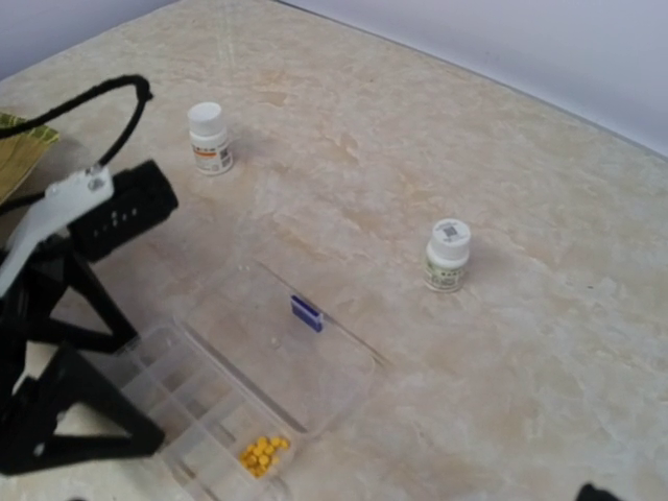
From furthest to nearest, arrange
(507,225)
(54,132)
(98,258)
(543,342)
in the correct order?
(54,132) → (507,225) → (543,342) → (98,258)

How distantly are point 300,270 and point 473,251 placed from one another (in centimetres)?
13.4

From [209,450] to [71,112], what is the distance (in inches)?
16.95

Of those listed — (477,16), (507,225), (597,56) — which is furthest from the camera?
(477,16)

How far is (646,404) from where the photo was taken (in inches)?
12.18

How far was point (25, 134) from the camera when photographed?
474 mm

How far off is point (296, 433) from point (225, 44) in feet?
1.699

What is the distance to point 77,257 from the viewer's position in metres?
0.302

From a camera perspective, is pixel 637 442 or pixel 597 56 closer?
pixel 637 442

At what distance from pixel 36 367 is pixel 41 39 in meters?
0.543

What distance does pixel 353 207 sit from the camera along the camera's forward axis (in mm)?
437

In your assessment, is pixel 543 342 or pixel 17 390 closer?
pixel 17 390

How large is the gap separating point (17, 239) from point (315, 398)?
192mm

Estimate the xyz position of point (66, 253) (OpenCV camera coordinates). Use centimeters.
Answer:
(-15.0, 0.1, 28.7)

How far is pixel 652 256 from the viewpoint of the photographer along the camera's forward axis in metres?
0.396

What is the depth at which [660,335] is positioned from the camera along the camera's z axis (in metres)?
0.345

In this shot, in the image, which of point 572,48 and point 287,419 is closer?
point 287,419

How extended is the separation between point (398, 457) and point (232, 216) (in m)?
0.233

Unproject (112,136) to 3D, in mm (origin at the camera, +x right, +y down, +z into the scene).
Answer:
(-221, -117, 514)

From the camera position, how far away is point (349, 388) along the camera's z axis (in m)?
0.325

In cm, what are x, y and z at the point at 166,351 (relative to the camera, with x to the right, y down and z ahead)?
(-10.8, 6.7, 34.4)

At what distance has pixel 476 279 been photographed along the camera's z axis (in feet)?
1.258

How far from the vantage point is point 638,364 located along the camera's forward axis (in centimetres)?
33.0
